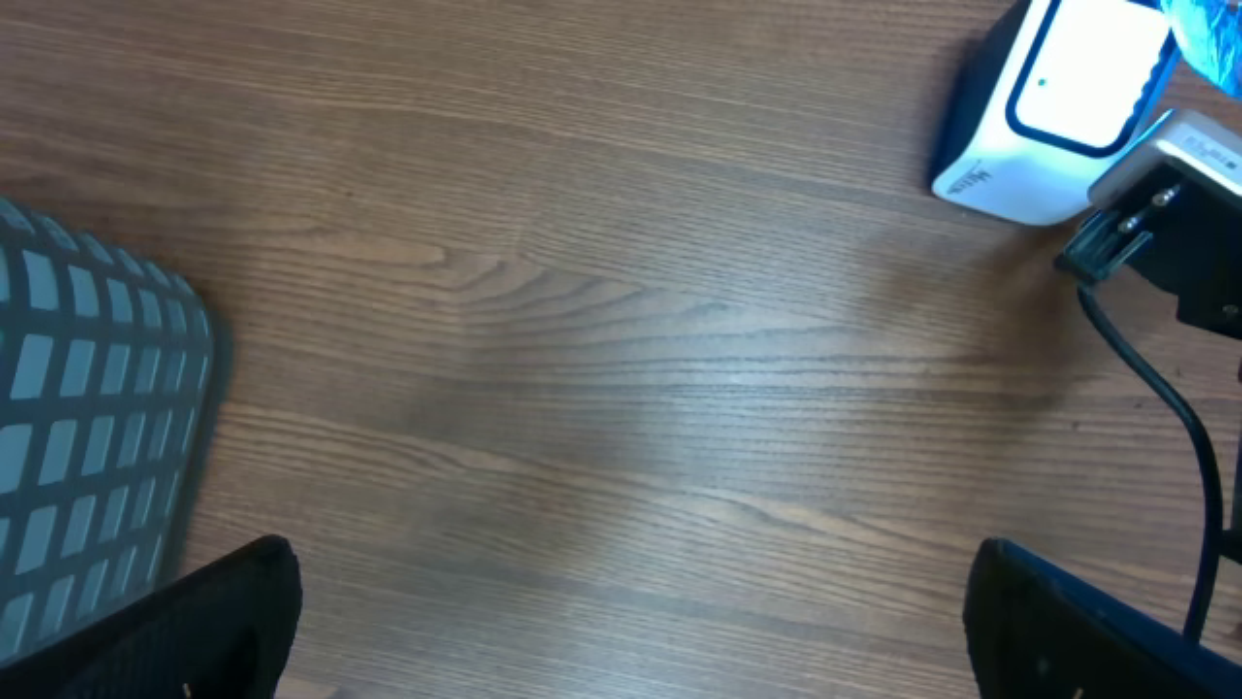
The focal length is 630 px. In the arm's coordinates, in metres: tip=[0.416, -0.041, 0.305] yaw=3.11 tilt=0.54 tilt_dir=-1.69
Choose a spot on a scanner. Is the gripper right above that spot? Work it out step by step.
Scanner: pixel (1058, 98)
Spot straight below the gripper: (597, 443)
Error right in the picture ≈ 0.258 m
Error up in the picture ≈ 0.199 m
Picture right, in the arm's axes = (cos(yaw), sin(yaw)) = (cos(3.11), sin(3.11)) = (-1.000, 0.032)
Picture up, in the arm's axes = (-sin(yaw), cos(yaw)) = (-0.032, -1.000)
Move = error right * picture right + error up * picture up = 0.258 * (-1.000, 0.032) + 0.199 * (-0.032, -1.000) = (-0.264, -0.191) m
Target = tip + move = (0.416, -0.041) + (-0.264, -0.191) = (0.152, -0.232) m
Distance to move = sqrt((-0.264)^2 + (-0.191)^2) = 0.326 m
Lined up (within 0.02 m)? 0.326 >= 0.02, so no
